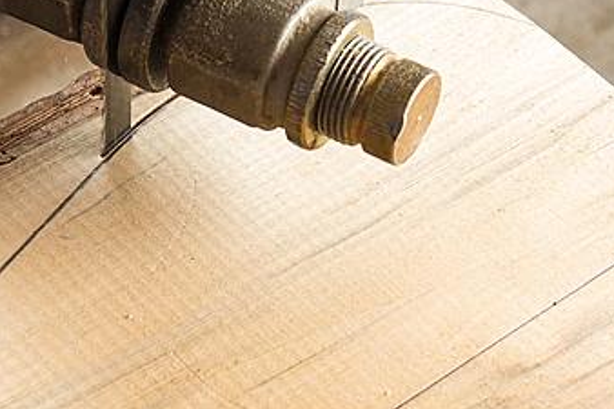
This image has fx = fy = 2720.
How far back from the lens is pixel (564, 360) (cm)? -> about 80.7 cm
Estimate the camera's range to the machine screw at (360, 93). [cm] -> about 74.7 cm
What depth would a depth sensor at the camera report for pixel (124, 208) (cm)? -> about 83.5 cm
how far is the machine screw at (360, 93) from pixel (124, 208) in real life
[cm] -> about 11.3 cm
